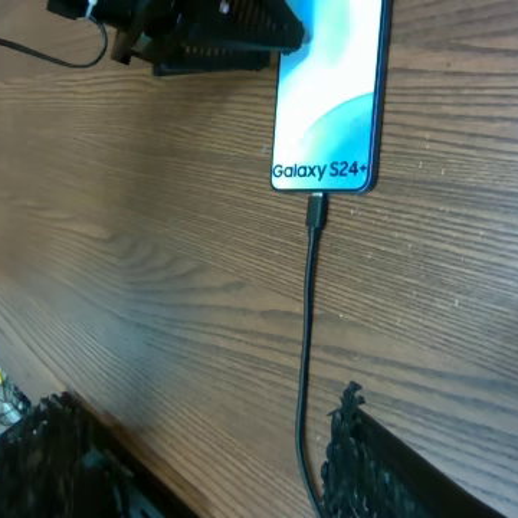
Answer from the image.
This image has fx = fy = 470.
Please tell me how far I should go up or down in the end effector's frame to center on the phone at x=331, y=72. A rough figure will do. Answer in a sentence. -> Relative to where the jaws point in the wrist view, the phone at x=331, y=72 is 55mm up.
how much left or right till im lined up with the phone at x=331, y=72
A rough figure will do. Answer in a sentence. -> With respect to the gripper tips, the lateral displacement of the phone at x=331, y=72 is 75mm right.
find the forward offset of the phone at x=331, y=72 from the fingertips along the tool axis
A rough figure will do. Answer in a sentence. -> Moving straight along its axis, the tool tip reaches the level of the phone at x=331, y=72 after 237mm.
